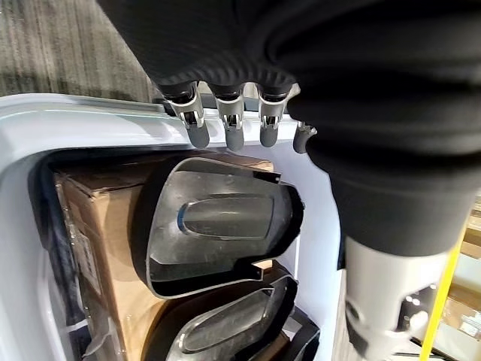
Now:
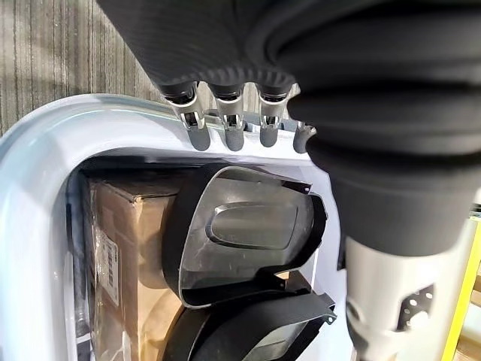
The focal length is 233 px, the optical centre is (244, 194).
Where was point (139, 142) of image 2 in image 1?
[64, 141]
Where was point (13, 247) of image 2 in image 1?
out of view
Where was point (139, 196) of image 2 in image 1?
[97, 190]
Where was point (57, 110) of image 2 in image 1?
out of view
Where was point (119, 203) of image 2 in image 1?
[80, 198]
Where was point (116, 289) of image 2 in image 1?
[96, 280]
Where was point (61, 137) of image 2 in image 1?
out of view
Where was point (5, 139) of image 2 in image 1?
out of view
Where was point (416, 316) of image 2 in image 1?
on the gripper
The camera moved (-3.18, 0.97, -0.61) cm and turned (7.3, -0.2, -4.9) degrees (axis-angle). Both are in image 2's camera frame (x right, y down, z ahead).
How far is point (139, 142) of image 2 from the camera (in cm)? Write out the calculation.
Match in image 1: (64, 141)
Lens distortion: small
Without the rotation = (64, 141) rotated by (-7.3, 0.2, 4.9) degrees = (73, 157)
Shift in x = 73 - 139 = -66 px
Pixels from centre = 73 - 244 = -171 px
Depth = (focal length · move right - pixels from centre · move ahead) / shift = (233 · (-3.18) - (-171) · (-0.61)) / (-66) = (-740.94 - 104.31) / (-66) = -845.25 / (-66) = 12.8 cm
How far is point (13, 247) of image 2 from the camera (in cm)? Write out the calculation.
Match in image 1: out of view, so can't triangulate
Depth by eye ≈ 9.9 cm
